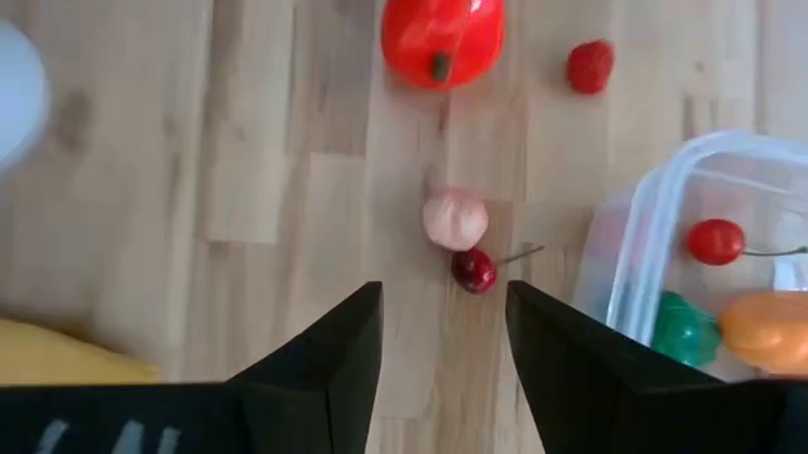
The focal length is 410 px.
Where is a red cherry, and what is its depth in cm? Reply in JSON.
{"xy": [472, 264], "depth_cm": 20.2}
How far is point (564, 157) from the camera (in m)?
0.228
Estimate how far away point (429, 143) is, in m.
0.223
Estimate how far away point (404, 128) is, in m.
0.222
